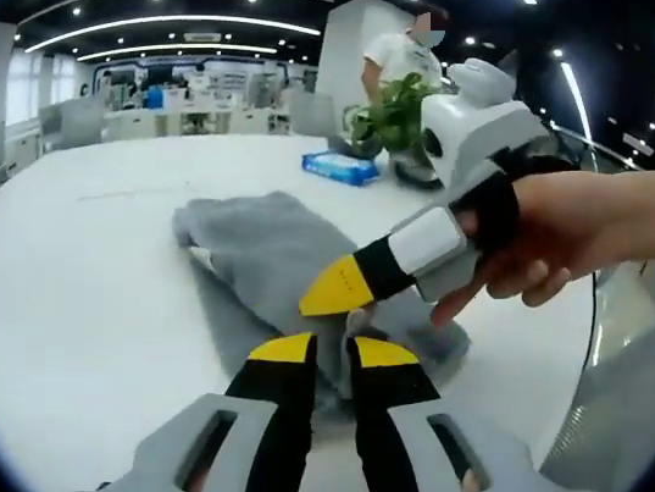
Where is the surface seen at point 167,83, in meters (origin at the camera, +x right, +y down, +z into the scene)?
(-3.450, -3.385, 3.933)

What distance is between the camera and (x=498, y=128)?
101mm

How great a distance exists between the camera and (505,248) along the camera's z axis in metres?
0.12

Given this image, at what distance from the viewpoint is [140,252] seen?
0.23 m

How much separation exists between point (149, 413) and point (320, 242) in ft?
0.76

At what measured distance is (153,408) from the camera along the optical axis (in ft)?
0.36

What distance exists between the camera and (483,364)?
7.07 inches

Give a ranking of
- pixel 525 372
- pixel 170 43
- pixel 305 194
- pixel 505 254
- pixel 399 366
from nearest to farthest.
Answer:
pixel 399 366, pixel 505 254, pixel 525 372, pixel 305 194, pixel 170 43

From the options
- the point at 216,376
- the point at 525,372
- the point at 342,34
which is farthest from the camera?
the point at 342,34

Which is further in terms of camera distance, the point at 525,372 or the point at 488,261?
the point at 525,372

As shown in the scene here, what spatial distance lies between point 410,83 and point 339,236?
481mm

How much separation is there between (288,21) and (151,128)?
12.703 feet

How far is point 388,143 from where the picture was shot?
0.56 metres

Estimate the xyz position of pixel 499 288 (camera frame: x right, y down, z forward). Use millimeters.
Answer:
(107, 29, 135)

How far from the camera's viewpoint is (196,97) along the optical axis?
253.4 centimetres

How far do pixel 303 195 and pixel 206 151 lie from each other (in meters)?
0.39

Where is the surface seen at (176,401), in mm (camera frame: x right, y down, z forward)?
(-94, 100, 121)

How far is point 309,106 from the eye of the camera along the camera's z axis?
2.13 m

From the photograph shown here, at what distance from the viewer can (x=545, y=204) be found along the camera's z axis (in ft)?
0.31

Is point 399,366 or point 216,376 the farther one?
point 216,376

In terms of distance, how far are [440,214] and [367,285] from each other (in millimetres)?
46

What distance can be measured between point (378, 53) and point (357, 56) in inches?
78.59

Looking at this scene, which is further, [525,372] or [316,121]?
[316,121]
